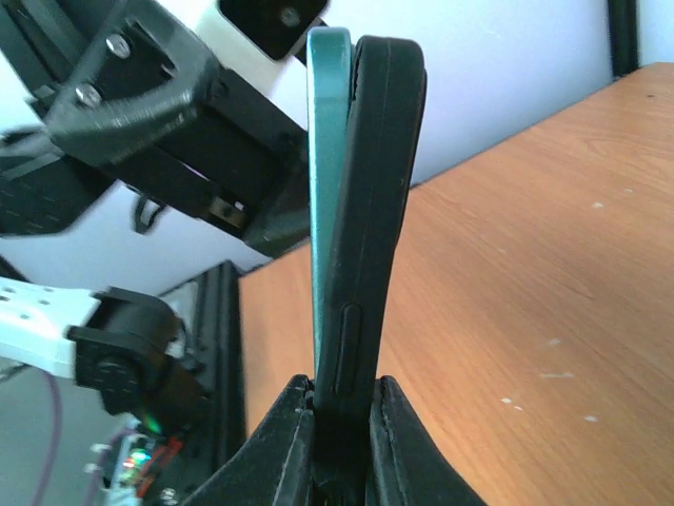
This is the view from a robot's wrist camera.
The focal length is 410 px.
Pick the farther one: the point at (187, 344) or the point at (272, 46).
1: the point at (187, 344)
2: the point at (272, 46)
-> 1: the point at (187, 344)
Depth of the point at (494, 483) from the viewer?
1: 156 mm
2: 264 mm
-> 2: 264 mm
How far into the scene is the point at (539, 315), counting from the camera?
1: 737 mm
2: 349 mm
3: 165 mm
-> 2: 349 mm
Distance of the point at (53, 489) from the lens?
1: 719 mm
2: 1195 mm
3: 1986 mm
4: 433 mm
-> 4: 433 mm
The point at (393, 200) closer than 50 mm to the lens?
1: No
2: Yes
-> 1: No
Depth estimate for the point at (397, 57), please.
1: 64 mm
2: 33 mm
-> 1: 64 mm
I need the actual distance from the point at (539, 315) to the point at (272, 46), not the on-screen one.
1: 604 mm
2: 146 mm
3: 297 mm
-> 3: 297 mm
